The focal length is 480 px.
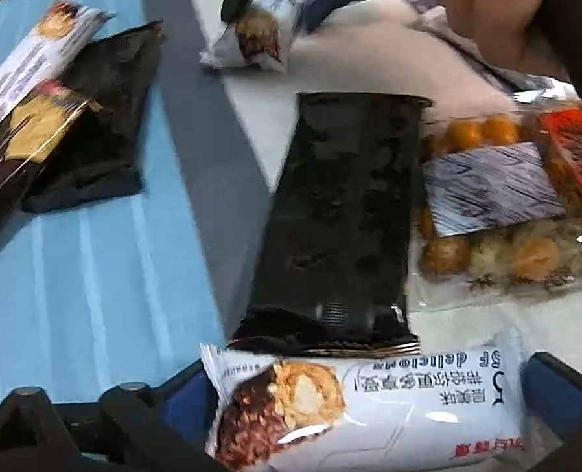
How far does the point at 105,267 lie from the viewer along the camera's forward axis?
17.7cm

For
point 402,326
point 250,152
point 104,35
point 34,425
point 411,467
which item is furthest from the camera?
point 104,35

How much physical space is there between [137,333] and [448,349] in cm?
10.6

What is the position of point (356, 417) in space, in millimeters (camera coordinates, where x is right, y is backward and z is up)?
(16, -118, -47)

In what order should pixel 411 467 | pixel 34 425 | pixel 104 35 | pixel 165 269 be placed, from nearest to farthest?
pixel 34 425, pixel 411 467, pixel 165 269, pixel 104 35

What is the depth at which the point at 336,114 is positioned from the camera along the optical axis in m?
0.200

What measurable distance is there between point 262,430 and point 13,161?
0.490ft

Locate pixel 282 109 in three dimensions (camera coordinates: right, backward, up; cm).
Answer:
(-0.5, -21.9, 5.8)

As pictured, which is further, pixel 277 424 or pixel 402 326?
pixel 402 326

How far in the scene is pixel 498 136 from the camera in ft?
0.612

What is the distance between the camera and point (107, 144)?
0.642 ft

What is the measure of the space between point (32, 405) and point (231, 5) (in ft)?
0.642

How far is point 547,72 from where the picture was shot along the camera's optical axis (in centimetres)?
10.9

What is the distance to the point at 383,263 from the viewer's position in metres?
0.151

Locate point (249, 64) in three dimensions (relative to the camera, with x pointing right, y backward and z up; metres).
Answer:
(-0.023, -0.233, 0.086)

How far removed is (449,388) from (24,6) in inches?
15.00

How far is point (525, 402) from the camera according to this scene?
11.7 cm

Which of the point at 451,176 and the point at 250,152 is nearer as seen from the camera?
the point at 451,176

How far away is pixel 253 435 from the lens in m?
0.119

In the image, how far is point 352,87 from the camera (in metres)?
0.224

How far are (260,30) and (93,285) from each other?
14.3 centimetres

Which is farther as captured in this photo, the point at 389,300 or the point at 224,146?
the point at 224,146

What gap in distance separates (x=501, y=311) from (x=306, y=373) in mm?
73
